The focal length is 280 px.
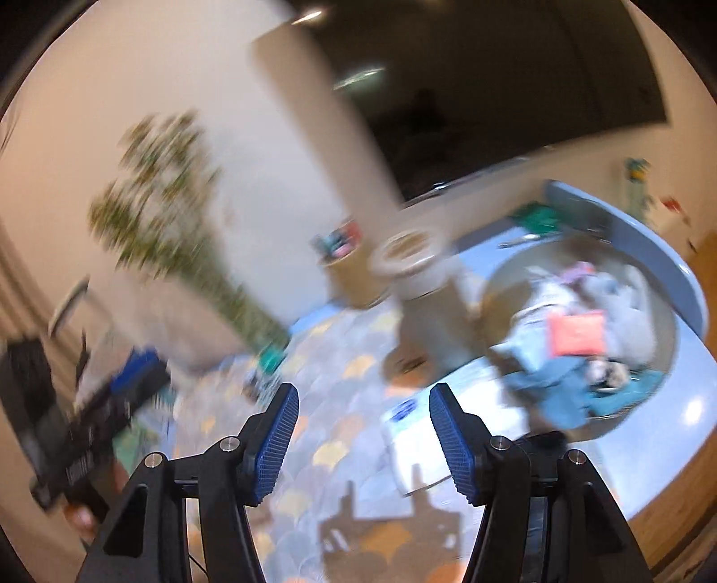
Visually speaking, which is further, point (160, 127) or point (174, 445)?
point (174, 445)

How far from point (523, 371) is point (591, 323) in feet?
0.284

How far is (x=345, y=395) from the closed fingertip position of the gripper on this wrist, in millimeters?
293

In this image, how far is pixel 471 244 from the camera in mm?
522

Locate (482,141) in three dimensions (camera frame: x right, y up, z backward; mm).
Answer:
(196, 276, -344)

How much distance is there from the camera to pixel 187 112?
327mm

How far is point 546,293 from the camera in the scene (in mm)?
251

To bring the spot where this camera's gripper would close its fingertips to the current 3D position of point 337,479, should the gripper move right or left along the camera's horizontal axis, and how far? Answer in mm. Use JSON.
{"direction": "left", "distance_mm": 29}

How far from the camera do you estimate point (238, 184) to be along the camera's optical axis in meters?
0.438

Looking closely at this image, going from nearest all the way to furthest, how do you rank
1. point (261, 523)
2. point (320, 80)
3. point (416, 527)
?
point (416, 527), point (261, 523), point (320, 80)

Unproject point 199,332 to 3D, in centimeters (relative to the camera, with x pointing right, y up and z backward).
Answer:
(-41.7, -4.6, -63.4)

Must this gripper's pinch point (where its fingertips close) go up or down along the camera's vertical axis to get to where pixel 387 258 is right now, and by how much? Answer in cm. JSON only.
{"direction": "up", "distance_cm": 8.5}

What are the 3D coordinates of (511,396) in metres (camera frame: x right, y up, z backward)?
(0.148, -0.079, -0.235)

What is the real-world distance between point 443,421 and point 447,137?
409 millimetres

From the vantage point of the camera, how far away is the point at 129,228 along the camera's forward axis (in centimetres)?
34.9

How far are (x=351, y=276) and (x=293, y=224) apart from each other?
0.157 m

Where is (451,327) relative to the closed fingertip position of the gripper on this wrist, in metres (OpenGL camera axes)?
(0.089, 0.024, -0.135)

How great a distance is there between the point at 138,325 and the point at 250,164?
21.14 inches

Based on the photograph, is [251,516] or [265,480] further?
[251,516]

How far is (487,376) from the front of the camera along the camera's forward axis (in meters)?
0.258

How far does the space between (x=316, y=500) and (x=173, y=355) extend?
2.014 ft

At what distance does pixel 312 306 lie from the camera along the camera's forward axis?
0.630 meters

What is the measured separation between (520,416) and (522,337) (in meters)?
0.080

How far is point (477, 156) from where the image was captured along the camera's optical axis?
361 millimetres

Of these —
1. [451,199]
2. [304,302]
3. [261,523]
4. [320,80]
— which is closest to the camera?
[261,523]

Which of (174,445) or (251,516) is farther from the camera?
(174,445)

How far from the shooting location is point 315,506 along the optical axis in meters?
0.296
